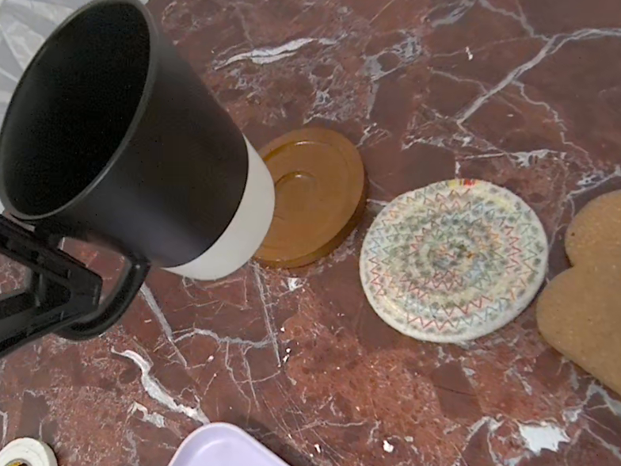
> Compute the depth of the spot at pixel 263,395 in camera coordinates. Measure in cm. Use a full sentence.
From the lens, the spot at pixel 263,395 is about 35.5 cm away.
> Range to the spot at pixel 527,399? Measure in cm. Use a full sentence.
From the lens, the spot at pixel 527,399 is about 30.5 cm away.
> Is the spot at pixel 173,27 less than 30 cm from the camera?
Nope
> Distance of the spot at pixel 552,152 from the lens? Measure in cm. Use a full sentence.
The spot at pixel 552,152 appears at a camera distance of 37.1 cm.
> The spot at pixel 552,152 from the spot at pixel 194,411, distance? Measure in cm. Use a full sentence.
The vector from the spot at pixel 552,152 to the spot at pixel 194,411 has a length of 28.2 cm.
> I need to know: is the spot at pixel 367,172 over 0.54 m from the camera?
Nope
